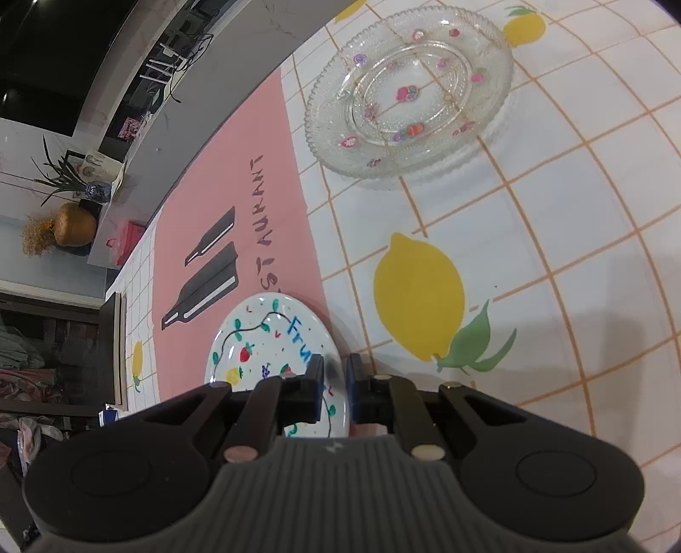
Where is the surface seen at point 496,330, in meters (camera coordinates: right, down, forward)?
(0.071, 0.019, 0.128)

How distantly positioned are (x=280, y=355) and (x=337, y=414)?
53 millimetres

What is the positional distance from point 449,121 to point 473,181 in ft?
0.141

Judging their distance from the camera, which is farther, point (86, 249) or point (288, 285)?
point (86, 249)

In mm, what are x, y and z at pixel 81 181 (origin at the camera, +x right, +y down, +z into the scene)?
(-1540, -636, 1392)

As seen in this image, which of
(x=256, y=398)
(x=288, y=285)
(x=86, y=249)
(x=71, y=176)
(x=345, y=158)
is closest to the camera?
(x=256, y=398)

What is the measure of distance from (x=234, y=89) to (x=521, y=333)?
4.674 feet

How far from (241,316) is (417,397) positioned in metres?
0.155

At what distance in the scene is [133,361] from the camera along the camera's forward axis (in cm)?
42.7

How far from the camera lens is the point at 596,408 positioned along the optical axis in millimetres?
92

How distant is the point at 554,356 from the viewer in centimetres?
11.0

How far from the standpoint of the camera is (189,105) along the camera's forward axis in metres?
1.129

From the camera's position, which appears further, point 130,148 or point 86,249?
point 86,249

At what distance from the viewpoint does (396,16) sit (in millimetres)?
178

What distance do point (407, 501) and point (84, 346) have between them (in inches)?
117.87

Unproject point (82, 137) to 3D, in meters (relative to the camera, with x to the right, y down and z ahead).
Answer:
(-1.443, -0.851, 1.231)

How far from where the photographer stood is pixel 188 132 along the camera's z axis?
4.136ft

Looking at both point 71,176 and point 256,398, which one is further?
point 71,176

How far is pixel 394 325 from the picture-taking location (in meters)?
0.162

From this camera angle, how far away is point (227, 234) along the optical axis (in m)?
0.279

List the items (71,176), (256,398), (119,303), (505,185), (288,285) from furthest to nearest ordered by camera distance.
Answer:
(71,176) → (119,303) → (288,285) → (505,185) → (256,398)

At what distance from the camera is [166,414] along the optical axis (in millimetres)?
71

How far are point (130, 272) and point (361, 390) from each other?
1.808 feet
